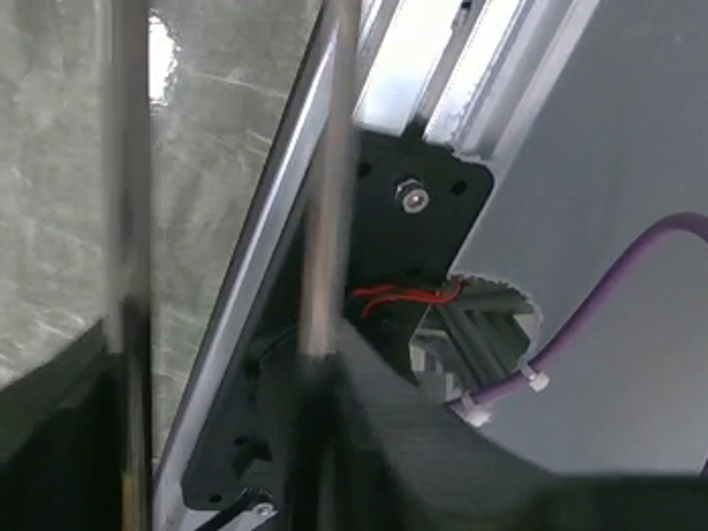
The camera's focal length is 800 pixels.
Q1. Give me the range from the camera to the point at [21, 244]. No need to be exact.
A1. I'd say 26 centimeters.

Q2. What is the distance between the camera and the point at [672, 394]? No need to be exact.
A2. Somewhere near 44 centimeters.

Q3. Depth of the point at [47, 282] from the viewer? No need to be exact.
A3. 28 centimeters or so.

